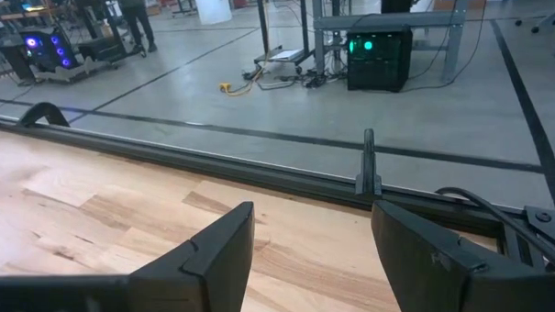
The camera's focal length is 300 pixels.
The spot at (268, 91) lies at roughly 2.84 m from the camera.
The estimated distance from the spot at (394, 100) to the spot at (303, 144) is 0.96 m.
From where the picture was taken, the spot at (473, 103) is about 2.20 m away.
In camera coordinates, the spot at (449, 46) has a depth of 2.55 m.
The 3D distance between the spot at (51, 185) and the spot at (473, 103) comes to 2.57 m.
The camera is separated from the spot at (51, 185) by 0.39 m.
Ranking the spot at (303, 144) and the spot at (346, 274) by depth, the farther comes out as the spot at (303, 144).
